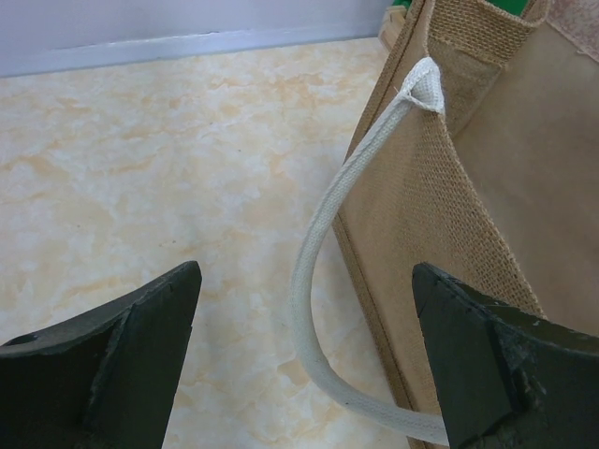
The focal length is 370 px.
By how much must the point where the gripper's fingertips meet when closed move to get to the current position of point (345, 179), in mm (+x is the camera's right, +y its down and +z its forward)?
(22, -44, 52)

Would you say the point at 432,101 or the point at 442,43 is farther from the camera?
the point at 442,43

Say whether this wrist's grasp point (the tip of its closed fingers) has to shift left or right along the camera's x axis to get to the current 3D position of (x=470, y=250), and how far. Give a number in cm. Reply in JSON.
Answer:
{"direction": "right", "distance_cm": 6.6}

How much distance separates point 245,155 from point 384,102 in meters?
0.242

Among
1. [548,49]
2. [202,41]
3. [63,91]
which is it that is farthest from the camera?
[202,41]

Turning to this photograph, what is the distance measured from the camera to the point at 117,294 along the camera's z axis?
0.362 m

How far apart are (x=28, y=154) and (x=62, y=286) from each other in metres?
0.181

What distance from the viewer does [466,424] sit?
10.0cm

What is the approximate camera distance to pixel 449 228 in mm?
158

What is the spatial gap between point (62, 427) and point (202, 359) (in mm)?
291

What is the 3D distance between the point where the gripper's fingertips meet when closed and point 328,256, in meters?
0.259

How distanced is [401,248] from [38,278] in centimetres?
35.7

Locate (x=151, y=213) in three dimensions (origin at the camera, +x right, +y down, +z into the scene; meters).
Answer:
(-0.172, -0.013, 0.408)

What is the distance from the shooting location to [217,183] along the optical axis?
0.436 metres

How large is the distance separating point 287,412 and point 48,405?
0.300m

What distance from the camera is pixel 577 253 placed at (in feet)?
0.985

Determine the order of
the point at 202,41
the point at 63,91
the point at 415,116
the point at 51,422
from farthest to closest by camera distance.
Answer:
the point at 202,41
the point at 63,91
the point at 415,116
the point at 51,422

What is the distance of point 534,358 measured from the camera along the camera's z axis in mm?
69

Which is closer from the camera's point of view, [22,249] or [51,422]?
[51,422]

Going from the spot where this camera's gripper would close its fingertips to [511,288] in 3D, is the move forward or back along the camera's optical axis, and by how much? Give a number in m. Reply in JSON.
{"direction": "back", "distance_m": 0.020}

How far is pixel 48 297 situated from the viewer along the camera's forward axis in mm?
353

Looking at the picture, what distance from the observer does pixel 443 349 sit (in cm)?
11.6

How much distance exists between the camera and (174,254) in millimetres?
388

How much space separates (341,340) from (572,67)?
0.292m

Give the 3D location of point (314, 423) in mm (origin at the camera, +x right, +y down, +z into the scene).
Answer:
(9, 178, 327)

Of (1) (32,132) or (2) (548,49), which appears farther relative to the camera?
(1) (32,132)

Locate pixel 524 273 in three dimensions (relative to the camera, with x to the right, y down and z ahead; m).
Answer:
(0.211, 0.047, 0.347)
